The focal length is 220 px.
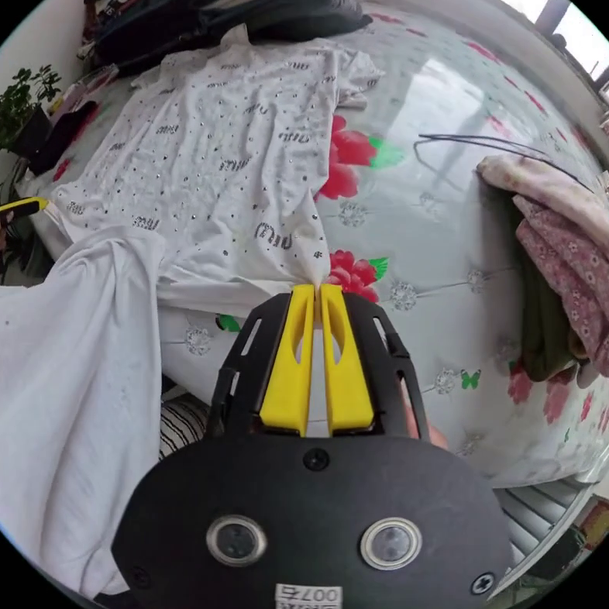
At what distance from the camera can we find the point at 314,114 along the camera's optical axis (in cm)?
23.6

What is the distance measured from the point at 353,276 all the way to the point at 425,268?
0.09 m

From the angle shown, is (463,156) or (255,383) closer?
(255,383)

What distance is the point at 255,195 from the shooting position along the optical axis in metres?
0.23

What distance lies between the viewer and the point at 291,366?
0.08 metres

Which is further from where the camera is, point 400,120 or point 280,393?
point 400,120

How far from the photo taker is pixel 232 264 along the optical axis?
217 millimetres

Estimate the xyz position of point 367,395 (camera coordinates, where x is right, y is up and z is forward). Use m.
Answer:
(0.020, -0.029, 0.065)

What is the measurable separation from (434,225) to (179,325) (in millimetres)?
325

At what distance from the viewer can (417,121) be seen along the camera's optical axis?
0.25 metres

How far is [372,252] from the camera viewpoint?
22.7 cm

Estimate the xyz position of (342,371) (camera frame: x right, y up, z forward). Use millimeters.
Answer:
(13, -23, 73)

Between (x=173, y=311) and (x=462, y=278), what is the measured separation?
1.133ft

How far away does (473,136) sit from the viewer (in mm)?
248

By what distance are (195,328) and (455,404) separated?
31.6cm

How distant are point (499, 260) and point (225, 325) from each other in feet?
1.20

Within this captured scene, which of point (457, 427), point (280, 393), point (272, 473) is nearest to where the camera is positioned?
point (272, 473)

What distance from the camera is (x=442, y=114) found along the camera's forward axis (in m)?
0.25

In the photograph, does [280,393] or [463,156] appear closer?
[280,393]

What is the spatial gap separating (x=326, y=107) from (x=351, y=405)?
36.1cm

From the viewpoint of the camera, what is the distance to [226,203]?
8.99 inches

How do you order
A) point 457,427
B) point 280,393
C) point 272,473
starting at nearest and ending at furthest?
point 272,473 < point 280,393 < point 457,427

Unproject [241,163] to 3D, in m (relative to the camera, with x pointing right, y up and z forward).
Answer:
(-0.082, 0.177, 0.233)
